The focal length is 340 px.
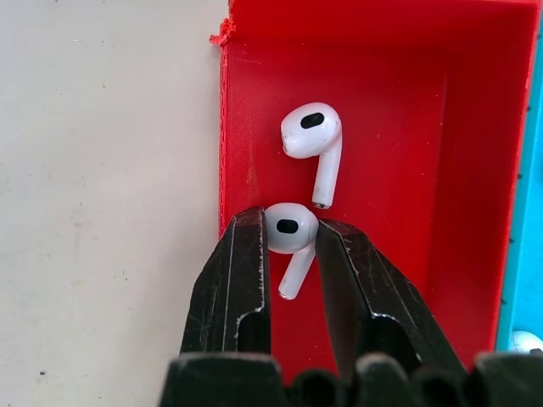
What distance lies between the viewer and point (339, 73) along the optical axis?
0.10 metres

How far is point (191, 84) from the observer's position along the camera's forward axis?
9.7cm

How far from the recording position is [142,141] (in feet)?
0.33

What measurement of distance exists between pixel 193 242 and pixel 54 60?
0.07m

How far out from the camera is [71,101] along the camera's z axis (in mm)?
97

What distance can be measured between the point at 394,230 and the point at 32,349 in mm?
123

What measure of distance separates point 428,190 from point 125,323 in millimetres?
108

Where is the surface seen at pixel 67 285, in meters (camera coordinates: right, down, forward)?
(-0.063, 0.026, 0.105)

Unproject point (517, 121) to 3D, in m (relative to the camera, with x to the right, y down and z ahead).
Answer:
(0.060, -0.019, 0.079)

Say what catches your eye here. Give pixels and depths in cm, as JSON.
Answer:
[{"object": "red tray", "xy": [382, 111], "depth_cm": 10.4}]

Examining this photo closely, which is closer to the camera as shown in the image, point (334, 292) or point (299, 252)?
point (334, 292)

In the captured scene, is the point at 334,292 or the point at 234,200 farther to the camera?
the point at 234,200

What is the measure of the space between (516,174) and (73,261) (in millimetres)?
126

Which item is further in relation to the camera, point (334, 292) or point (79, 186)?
point (79, 186)

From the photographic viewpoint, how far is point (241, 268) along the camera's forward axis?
0.222 ft

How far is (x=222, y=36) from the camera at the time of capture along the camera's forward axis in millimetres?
96

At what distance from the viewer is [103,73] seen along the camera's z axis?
0.10 m

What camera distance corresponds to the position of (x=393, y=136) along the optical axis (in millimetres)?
105
